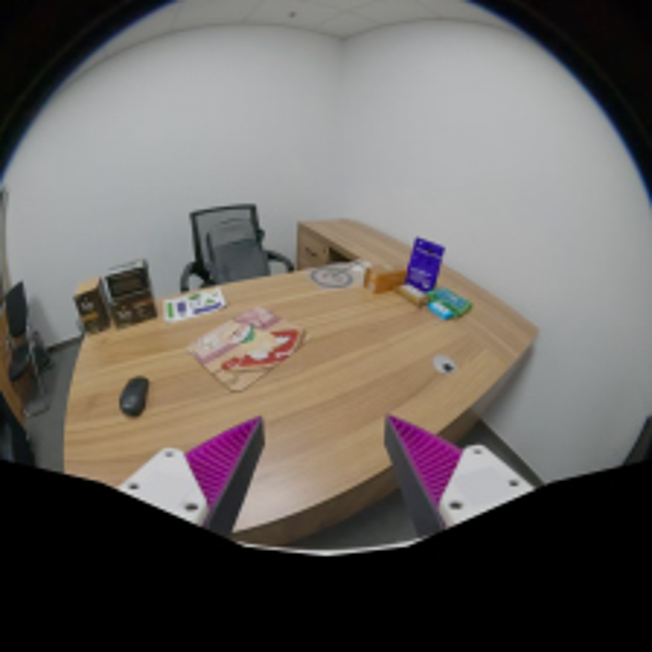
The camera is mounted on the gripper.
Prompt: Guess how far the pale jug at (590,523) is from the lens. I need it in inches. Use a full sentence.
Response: This image doesn't seem to have a pale jug in it.

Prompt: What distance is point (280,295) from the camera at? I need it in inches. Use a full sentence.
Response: Along the camera's viewing axis, point (280,295) is 31.3 inches out.

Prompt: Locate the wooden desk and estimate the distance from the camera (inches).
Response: (350,379), 21.4 inches

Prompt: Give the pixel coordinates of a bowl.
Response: I can't tell, because I don't see any bowl.

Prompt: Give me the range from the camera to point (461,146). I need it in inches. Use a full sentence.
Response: Point (461,146) lies at roughly 37.2 inches from the camera.

